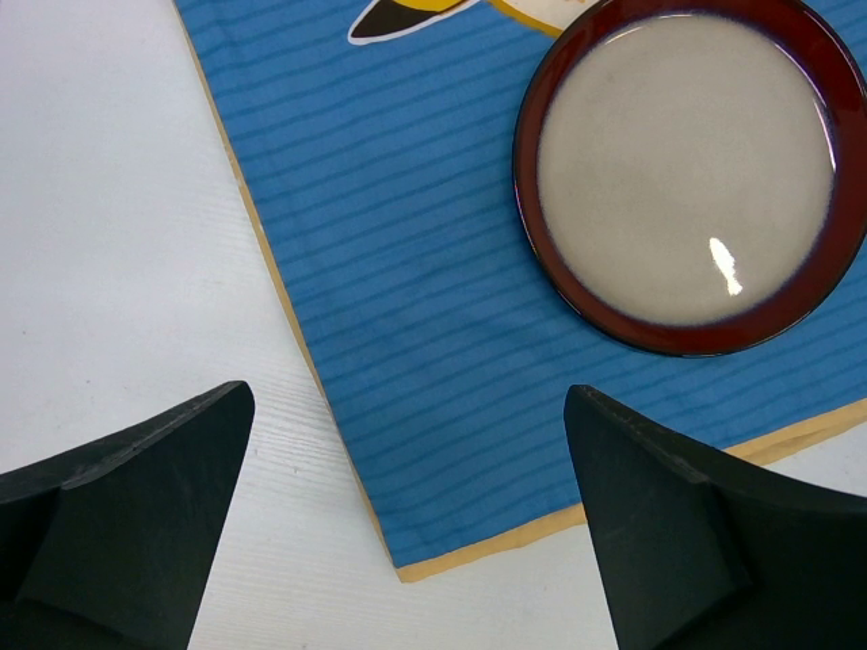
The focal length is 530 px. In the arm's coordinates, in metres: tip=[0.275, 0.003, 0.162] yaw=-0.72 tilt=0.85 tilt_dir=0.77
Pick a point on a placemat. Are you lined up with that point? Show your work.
Placemat: at (369, 114)
Spot straight below the gripper: (396, 354)
Gap right in the picture ≈ -0.015 m
Gap up in the picture ≈ 0.129 m
Picture right, in the arm's axes = (cos(yaw), sin(yaw)) = (cos(-0.72), sin(-0.72)) = (0.752, -0.659)
Picture up, in the arm's axes = (-sin(yaw), cos(yaw)) = (0.659, 0.752)
Move = gap right * picture right + gap up * picture up = -0.015 * (0.752, -0.659) + 0.129 * (0.659, 0.752) = (0.074, 0.107) m
Goal = tip + move = (0.275, 0.003) + (0.074, 0.107) = (0.349, 0.110) m
Distance to move = sqrt(0.074^2 + 0.107^2) = 0.130 m
Lined up (within 0.02 m)? 0.130 >= 0.02, so no
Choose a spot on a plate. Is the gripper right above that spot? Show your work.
Plate: at (691, 152)
Spot straight below the gripper: (396, 354)
Gap right in the picture ≈ 0.164 m
Gap up in the picture ≈ 0.113 m
Picture right, in the arm's axes = (cos(yaw), sin(yaw)) = (cos(-0.72), sin(-0.72)) = (0.752, -0.659)
Picture up, in the arm's axes = (-sin(yaw), cos(yaw)) = (0.659, 0.752)
Move = gap right * picture right + gap up * picture up = 0.164 * (0.752, -0.659) + 0.113 * (0.659, 0.752) = (0.198, -0.023) m
Goal = tip + move = (0.275, 0.003) + (0.198, -0.023) = (0.473, -0.020) m
Distance to move = sqrt(0.198^2 + (-0.023)^2) = 0.199 m
Lined up (within 0.02 m)? 0.199 >= 0.02, so no
